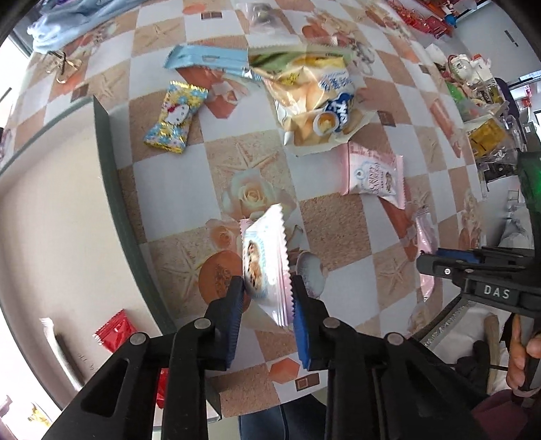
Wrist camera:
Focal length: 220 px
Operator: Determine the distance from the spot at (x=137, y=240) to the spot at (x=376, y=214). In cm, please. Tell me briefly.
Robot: Roughly 16.5 centimeters.
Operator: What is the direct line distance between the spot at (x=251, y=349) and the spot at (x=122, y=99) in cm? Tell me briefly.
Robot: Just about 19.9 centimeters.
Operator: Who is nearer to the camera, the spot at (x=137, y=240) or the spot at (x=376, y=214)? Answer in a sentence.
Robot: That would be the spot at (x=137, y=240).
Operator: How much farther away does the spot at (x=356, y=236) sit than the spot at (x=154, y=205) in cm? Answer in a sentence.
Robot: It's 2.8 centimeters farther away.
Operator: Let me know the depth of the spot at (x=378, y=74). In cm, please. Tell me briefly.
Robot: Roughly 16.0 centimeters.
